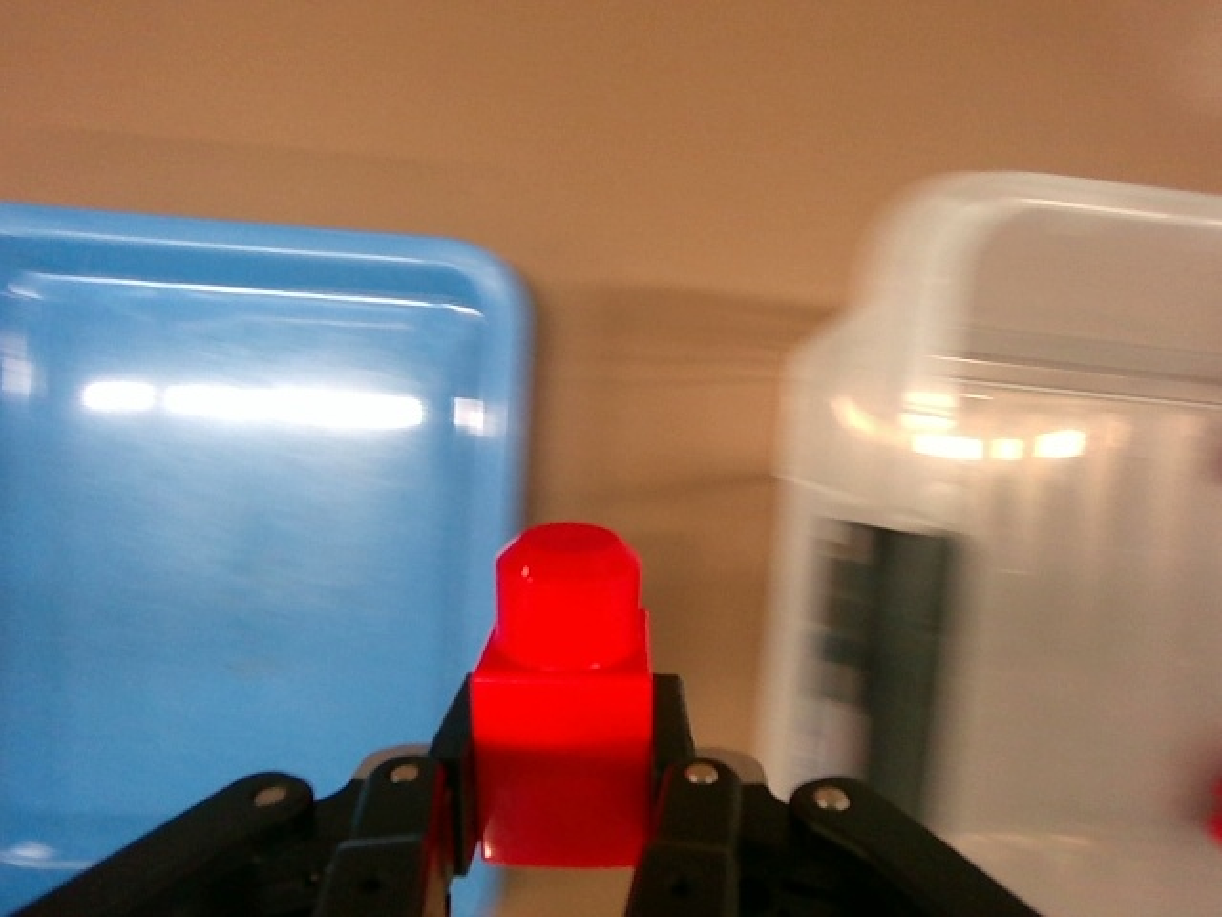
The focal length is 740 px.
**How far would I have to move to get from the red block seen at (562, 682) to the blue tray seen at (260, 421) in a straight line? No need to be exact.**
29 cm

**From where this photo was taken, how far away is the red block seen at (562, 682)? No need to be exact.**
12 cm

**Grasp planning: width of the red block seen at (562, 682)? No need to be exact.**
3 cm

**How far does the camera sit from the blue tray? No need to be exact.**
35 cm

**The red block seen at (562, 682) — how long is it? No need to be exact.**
6 cm

